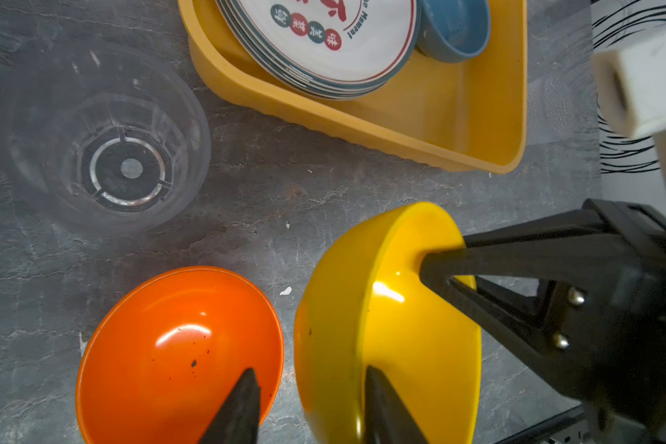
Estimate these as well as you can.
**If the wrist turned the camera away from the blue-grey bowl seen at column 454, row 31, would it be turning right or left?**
Left

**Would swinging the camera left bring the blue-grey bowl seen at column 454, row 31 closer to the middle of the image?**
No

